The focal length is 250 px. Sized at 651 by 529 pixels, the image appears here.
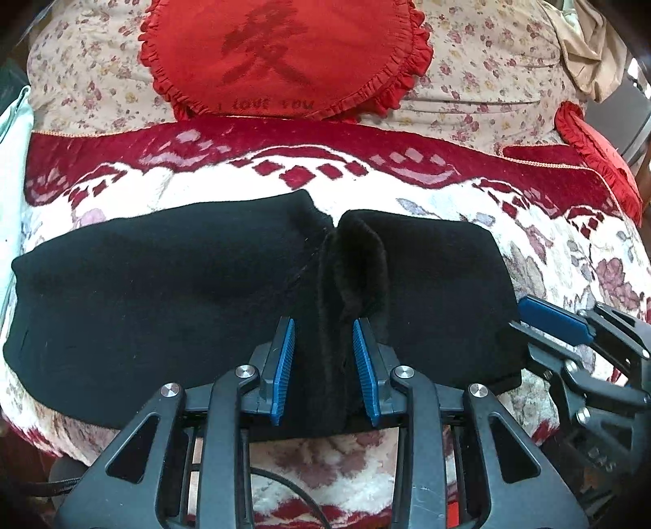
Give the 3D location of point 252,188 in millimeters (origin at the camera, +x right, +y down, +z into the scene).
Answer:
(-59, -66, 199)

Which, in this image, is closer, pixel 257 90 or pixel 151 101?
pixel 257 90

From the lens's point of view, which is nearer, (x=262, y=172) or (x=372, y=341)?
(x=372, y=341)

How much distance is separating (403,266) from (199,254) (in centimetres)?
12.0

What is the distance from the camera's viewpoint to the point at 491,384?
126 mm

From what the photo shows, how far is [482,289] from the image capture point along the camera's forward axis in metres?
0.15

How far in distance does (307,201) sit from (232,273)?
6.8 centimetres

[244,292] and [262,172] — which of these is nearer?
[244,292]

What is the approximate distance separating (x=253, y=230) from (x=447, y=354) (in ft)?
0.46

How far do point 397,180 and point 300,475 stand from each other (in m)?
0.27

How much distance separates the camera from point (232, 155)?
22.1cm

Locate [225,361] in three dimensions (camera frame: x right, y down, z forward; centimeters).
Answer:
(-5.1, 5.0, 11.8)

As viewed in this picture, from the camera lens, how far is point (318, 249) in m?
0.15

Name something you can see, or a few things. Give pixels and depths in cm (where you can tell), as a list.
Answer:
- fabric [354, 252]: 13.6 cm
- plush red-and-white blanket [407, 171]: 25.1 cm
- red heart-shaped frilled pillow [285, 53]: 22.5 cm
- black cable [290, 484]

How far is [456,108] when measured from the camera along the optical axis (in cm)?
36.7

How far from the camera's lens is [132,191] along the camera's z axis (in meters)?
0.18

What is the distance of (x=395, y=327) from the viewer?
0.13 meters

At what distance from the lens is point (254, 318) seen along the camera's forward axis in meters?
0.13
